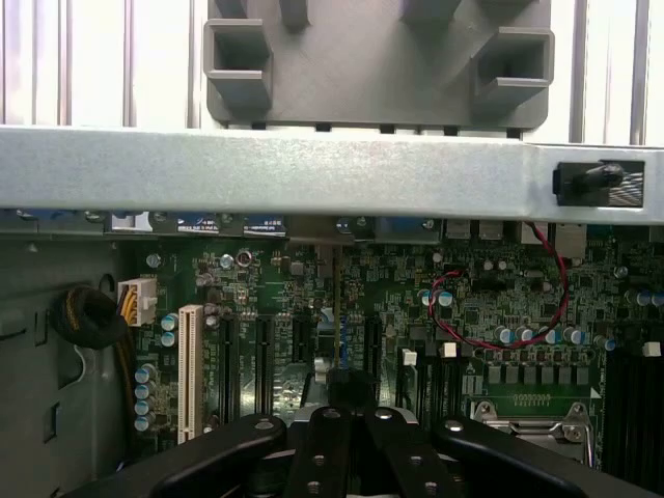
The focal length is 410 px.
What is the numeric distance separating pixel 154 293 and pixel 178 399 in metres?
0.061

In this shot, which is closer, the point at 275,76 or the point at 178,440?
the point at 178,440

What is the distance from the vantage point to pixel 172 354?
9.12 inches

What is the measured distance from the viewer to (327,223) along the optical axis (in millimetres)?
121

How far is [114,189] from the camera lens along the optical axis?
0.082 metres

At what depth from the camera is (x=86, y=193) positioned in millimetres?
82

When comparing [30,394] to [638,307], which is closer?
[30,394]

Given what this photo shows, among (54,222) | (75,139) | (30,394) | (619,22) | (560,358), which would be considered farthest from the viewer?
(619,22)

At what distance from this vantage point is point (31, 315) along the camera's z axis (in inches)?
6.31

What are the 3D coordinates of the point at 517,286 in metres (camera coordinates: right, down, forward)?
(0.108, 0.019, 0.236)

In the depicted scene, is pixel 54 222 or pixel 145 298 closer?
pixel 54 222

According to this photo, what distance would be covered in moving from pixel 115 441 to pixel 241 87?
0.679 feet

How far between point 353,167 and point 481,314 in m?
0.182

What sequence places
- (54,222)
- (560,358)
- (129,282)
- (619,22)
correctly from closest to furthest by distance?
(54,222), (129,282), (560,358), (619,22)

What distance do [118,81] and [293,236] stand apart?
7.99 inches

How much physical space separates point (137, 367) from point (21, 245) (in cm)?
10.4

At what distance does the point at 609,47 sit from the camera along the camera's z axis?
257 millimetres

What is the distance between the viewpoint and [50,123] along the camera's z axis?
251 millimetres

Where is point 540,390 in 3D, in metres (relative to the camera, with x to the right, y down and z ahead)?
(0.123, 0.080, 0.237)

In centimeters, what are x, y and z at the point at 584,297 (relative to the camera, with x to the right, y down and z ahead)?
(14.9, 2.6, 23.7)

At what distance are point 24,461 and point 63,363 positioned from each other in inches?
1.55

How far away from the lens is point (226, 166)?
0.082 metres

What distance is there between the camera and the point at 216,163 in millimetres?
82
